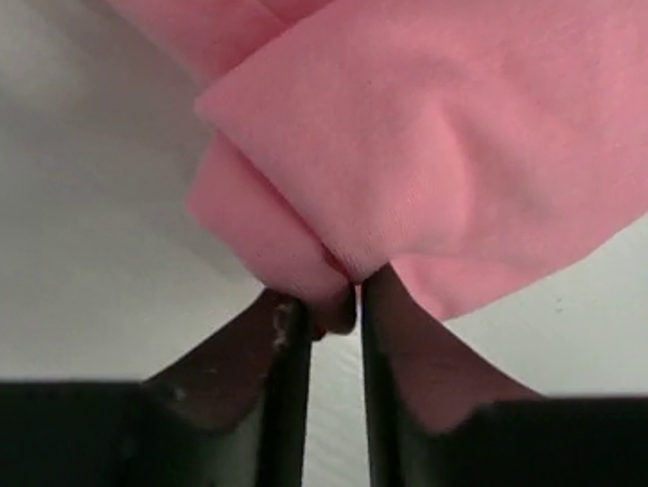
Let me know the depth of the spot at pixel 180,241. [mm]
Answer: ~167mm
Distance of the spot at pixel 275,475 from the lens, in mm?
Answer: ~78mm
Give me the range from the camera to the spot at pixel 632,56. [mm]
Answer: ~138mm
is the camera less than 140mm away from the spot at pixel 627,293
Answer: No
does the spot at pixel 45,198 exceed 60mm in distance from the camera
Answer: Yes
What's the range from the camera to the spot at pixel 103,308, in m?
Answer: ~0.168m
